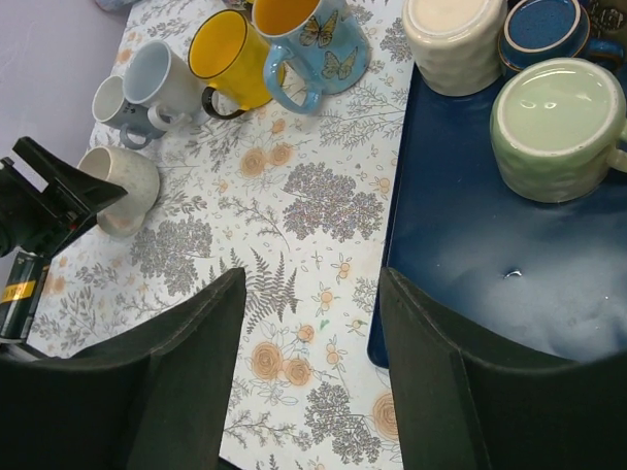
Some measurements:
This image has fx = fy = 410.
Which way, rightward or leftward in the camera's view, must the handle at pixel 277,55 be slid to knock into the dark blue mug at pixel 548,26? rightward
The arm sets a ruler down so it separates the dark blue mug at pixel 548,26 from the handle at pixel 277,55. Which side of the ruler is the dark blue mug at pixel 548,26 on in the image, left or right? right
